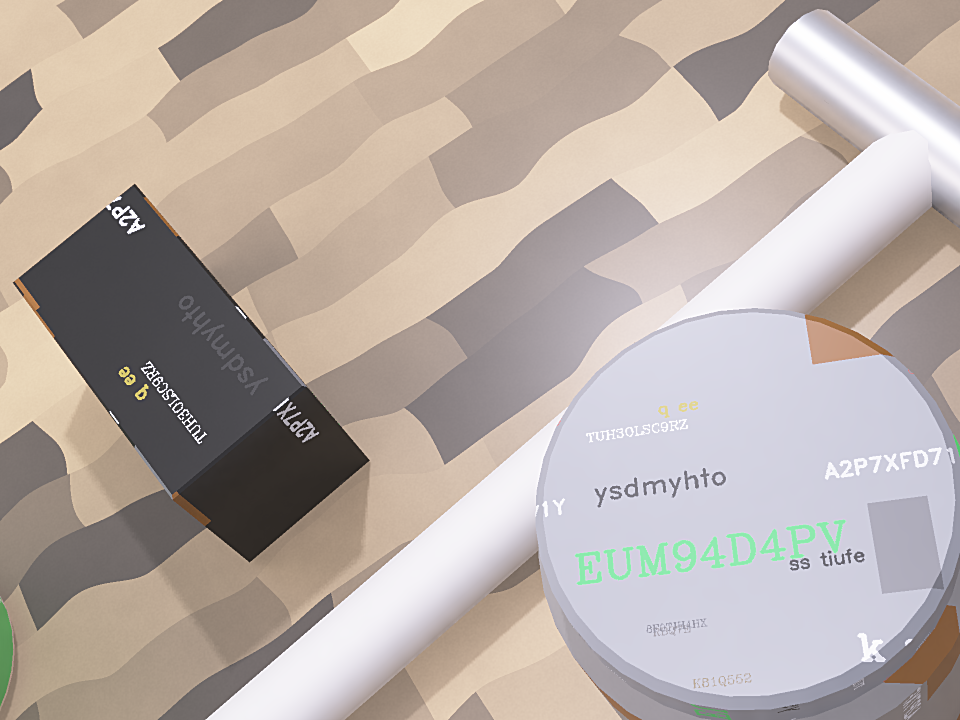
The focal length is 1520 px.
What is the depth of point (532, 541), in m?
0.418
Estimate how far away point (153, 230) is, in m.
0.450
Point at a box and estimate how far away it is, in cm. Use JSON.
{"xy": [189, 376], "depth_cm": 42.4}
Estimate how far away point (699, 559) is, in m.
0.284
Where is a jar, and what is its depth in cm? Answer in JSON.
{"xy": [756, 527], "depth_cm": 28.4}
